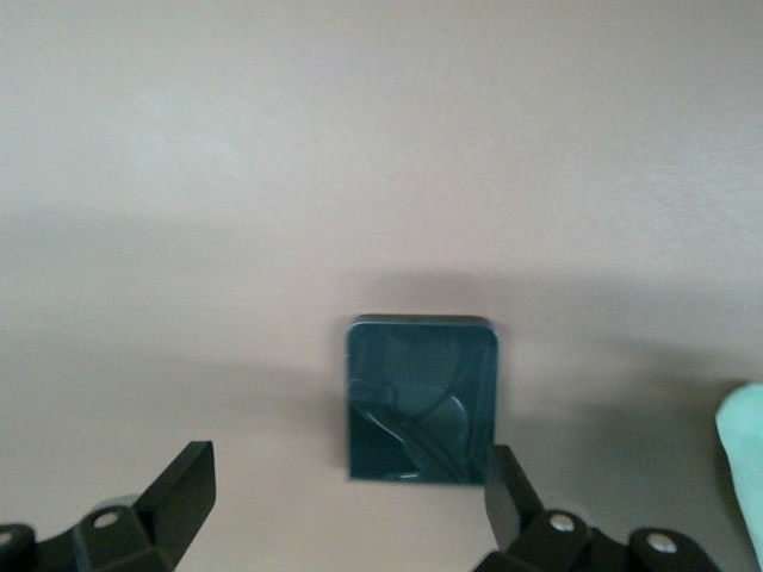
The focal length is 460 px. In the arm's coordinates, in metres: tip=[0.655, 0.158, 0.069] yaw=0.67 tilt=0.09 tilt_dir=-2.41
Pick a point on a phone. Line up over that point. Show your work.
Phone: pixel (419, 400)
Going straight down, the gripper lands at: (372, 395)
Offset right in the image ≈ 0.022 m
Offset up in the image ≈ -0.002 m
Image right, in the arm's axes = (cos(yaw), sin(yaw)) = (cos(0.67), sin(0.67)) = (0.784, 0.621)
Image up, in the arm's axes = (-sin(yaw), cos(yaw)) = (-0.621, 0.784)
Move = offset right × image right + offset up × image up = 0.022 × (0.784, 0.621) + (-0.002) × (-0.621, 0.784) = (0.018, 0.012) m
New position = tip + move = (0.655, 0.158) + (0.018, 0.012) = (0.673, 0.170) m
Length of the move = √(0.018² + 0.012²) = 0.022 m
Already lined up (within 0.02 m)? 0.022 ≥ 0.02, so no
